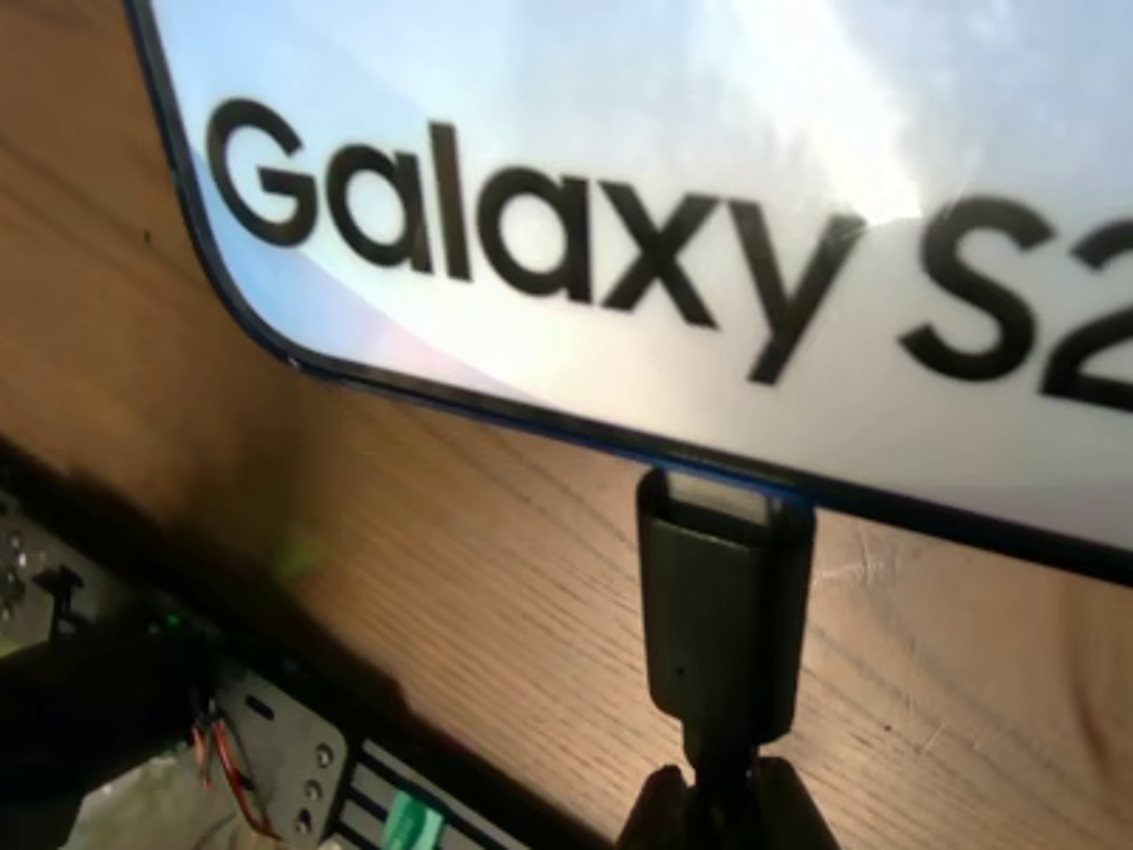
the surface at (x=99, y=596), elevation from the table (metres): 0.03
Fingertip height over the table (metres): 0.21
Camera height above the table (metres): 0.28
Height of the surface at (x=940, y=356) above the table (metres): 0.24
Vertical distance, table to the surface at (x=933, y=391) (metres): 0.24
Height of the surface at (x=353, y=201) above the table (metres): 0.24
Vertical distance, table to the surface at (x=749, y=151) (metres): 0.24
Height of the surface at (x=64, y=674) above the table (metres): 0.07
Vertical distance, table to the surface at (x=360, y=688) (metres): 0.00
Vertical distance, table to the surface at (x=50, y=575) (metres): 0.03
